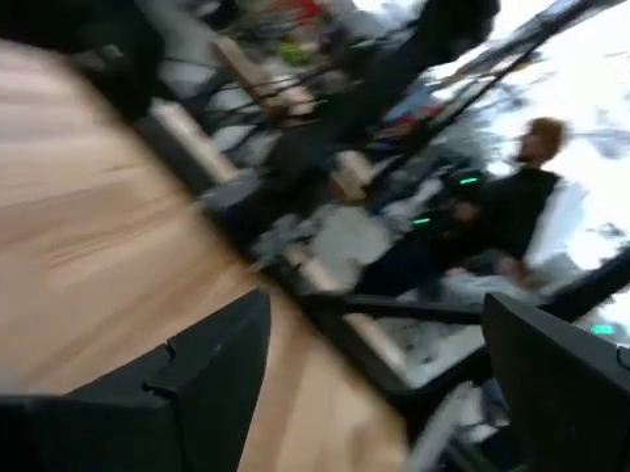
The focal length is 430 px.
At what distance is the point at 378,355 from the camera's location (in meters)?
0.635

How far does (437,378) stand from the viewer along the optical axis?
1.943 feet

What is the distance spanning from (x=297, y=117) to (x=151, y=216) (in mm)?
1164

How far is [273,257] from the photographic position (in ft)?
1.897

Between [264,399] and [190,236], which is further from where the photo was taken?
[190,236]

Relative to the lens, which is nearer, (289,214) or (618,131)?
(289,214)

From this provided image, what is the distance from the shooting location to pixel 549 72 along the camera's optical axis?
3437 millimetres

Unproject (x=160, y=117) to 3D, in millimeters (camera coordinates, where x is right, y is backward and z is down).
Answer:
(-218, -621, -169)

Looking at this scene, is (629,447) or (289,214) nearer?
(629,447)

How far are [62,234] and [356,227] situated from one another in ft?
10.902

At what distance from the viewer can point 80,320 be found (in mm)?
317

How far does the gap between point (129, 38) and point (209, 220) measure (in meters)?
0.363

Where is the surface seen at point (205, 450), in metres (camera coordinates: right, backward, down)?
(-0.017, -0.069, 0.034)

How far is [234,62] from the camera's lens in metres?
1.514

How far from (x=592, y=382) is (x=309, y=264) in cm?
58.9

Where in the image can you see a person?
[516,209]

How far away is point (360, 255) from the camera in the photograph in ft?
11.340

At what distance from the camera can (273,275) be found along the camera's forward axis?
1.898 feet
